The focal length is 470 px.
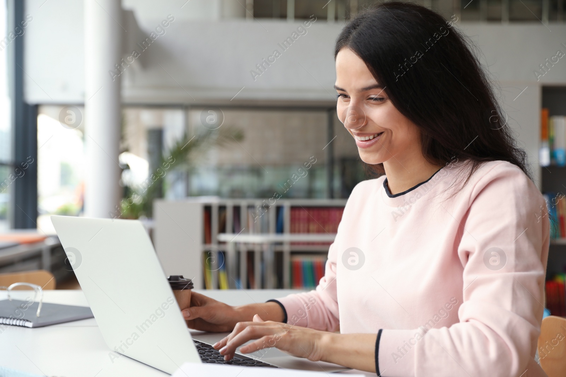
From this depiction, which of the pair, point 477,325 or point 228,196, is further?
point 228,196

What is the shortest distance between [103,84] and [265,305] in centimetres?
327

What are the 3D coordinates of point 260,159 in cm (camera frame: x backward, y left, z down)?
(-641, 30, -39)

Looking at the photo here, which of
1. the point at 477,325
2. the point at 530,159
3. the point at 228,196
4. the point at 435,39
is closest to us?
the point at 477,325

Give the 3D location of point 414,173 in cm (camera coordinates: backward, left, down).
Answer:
(-113, -32, -4)

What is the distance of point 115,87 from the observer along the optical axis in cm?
394

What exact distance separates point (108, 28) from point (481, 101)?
357 cm

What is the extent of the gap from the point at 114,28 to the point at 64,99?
3.75 ft

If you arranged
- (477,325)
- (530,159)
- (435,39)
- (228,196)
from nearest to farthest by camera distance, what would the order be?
1. (477,325)
2. (435,39)
3. (530,159)
4. (228,196)

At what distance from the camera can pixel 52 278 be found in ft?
7.23

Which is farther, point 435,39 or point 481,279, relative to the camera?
point 435,39

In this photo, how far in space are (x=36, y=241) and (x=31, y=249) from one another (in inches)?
4.1

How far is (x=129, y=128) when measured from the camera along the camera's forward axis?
508 centimetres

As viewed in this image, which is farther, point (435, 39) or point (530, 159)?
point (530, 159)

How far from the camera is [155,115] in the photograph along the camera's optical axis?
496 cm

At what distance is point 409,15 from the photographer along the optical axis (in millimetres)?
1011

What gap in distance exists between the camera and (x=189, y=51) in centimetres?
447

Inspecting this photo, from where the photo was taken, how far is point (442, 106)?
1.02 meters

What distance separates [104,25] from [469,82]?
11.7 feet

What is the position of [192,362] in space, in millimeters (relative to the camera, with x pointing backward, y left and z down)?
(-751, 145, 280)

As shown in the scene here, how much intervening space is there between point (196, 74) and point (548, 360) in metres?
3.89

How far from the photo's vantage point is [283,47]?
4.54 metres

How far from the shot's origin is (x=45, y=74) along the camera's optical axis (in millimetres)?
4645
